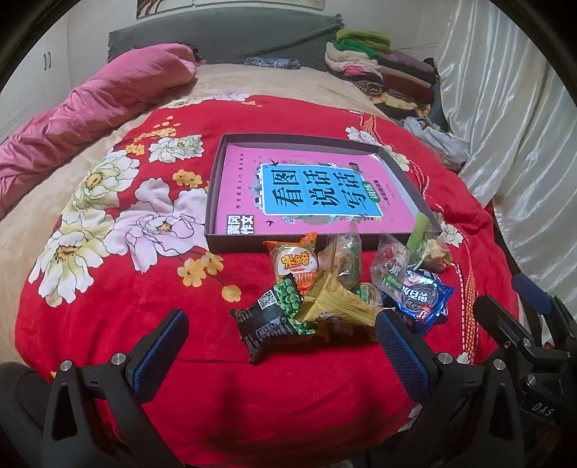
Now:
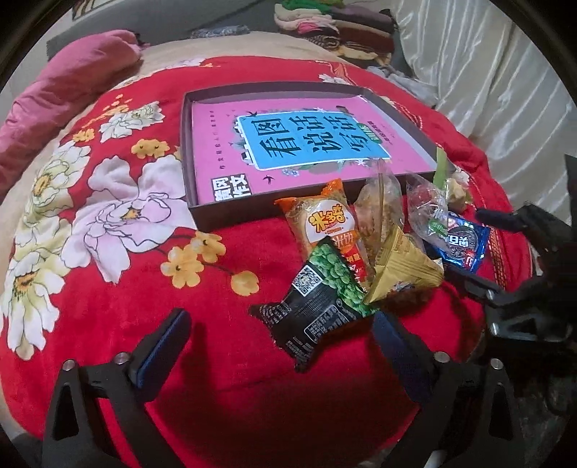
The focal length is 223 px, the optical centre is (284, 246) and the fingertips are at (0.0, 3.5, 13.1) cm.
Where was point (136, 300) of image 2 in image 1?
[154, 287]
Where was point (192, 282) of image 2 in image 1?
[196, 284]
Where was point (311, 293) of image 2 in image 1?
[267, 308]
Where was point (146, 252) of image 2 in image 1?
[170, 256]
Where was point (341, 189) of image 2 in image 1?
[313, 241]
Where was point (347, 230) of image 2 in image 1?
[308, 271]
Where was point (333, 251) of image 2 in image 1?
[292, 284]
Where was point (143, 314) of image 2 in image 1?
[157, 297]
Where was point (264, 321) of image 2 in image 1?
[235, 320]
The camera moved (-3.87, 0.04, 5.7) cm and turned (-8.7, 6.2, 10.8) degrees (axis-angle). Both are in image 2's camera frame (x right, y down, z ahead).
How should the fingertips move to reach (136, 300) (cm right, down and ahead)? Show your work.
Same point in image 1: (154, 287)
Lens distortion: too large to triangulate
Depth by eye ≈ 11.7 cm
Right of the camera ≈ -9.5 cm
Down from the camera ≈ 3.5 cm
From the fingertips = (right, down, depth) − fingertips = (-9.5, 3.5, 11.7) − (0.0, 3.5, 13.1) = (-9.5, 0.0, -1.4) cm
Would closing now pinch that exact spot? no
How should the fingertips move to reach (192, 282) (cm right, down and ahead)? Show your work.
Same point in image 1: (196, 284)
Lens distortion: too large to triangulate
Depth by eye ≈ 13.0 cm
Right of the camera ≈ -5.7 cm
Down from the camera ≈ 2.3 cm
From the fingertips = (right, down, depth) − fingertips = (-5.7, 2.3, 13.0) − (0.0, 3.5, 13.1) = (-5.7, -1.2, -0.1) cm
Would closing now pinch that exact spot? no
